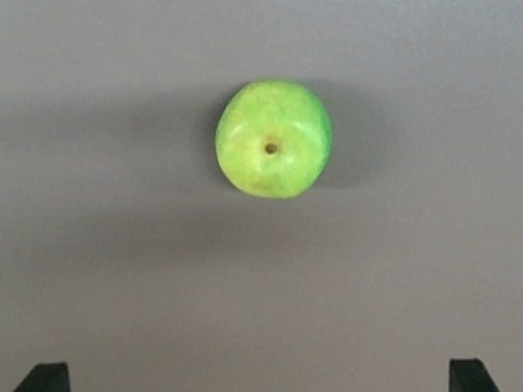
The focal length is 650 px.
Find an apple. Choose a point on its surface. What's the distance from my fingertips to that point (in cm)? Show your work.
Where the fingertips would meet: pixel (260, 372), depth ≈ 16.4 cm
Apple: pixel (274, 127), depth ≈ 41.7 cm
Ahead = object depth - fingertip depth = 41.7 - 16.4 = 25.3 cm
Right of the fingertips ≈ -0.7 cm
Down from the fingertips ≈ -6.7 cm
Straight-line distance = √(ahead² + right² + down²) = √(25.3² + (-0.7)² + (-6.7)²) = 26.2 cm
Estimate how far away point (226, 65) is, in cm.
47.3
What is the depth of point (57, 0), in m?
0.468
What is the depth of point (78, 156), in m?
0.490
